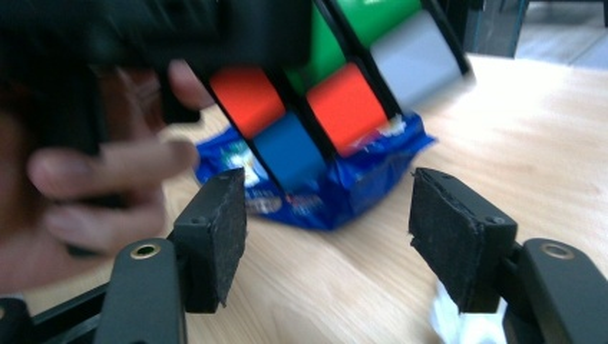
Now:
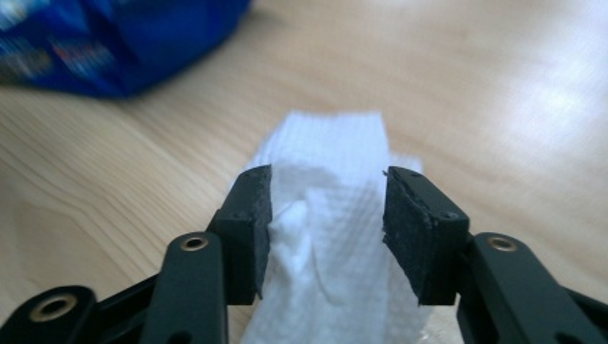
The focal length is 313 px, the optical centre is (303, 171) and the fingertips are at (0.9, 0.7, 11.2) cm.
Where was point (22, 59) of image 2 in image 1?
[263, 201]
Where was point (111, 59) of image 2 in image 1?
[322, 206]
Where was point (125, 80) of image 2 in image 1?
[334, 222]
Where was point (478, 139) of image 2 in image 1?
out of view
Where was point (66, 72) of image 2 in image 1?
[289, 211]
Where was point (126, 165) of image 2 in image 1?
[338, 283]
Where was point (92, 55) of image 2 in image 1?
[310, 202]
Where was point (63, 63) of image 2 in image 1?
[291, 206]
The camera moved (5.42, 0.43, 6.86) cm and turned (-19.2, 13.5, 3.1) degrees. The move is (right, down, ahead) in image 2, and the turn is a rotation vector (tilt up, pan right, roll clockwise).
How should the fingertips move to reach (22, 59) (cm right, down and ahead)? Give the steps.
Same point in image 1: (263, 201)
Lens distortion: small
Without the rotation = (263, 201) rotated by (19.2, -13.5, -3.1) degrees = (180, 97)
Disparity in x = 180 − 22 = 158 px
Pixels from centre = 180 − 303 = -123 px
Depth = (focal length × move right − pixels from centre × move ahead) / disparity = (313 × 5.42 − (-123) × 6.86) / 158 = (1696.46 − (-843.78)) / 158 = 2540.24 / 158 = 16.1 cm
Right of the camera ≈ -14.6 cm
Down from the camera ≈ -5.8 cm
From the fingertips = (right, down, depth) − fingertips = (-14.6, -5.8, 16.1) − (0.9, 0.7, 11.2) = (-15.5, -6.5, 4.9) cm
Between the fingers? no
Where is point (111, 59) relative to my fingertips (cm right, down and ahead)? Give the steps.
Same point in image 1: (322, 206)
Lens distortion: small
Without the rotation = (322, 206) rotated by (19.2, -13.5, -3.1) degrees = (246, 100)
Disparity in x = 246 − 111 = 135 px
Pixels from centre = 246 − 303 = -57 px
Depth = (focal length × move right − pixels from centre × move ahead) / disparity = (313 × 5.42 − (-57) × 6.86) / 135 = (1696.46 − (-391.02)) / 135 = 2087.48 / 135 = 15.5 cm
Right of the camera = (x − centre x) × depth / focal length = (111 − 303) × 15.5 / 313 = -9.5 cm
Down from the camera = (y − centre y) × depth / focal length = (59 − 171) × 15.5 / 313 = -5.5 cm
From the fingertips = (right, down, depth) − fingertips = (-9.5, -5.5, 15.5) − (0.9, 0.7, 11.2) = (-10.4, -6.2, 4.3) cm
Between the fingers? no
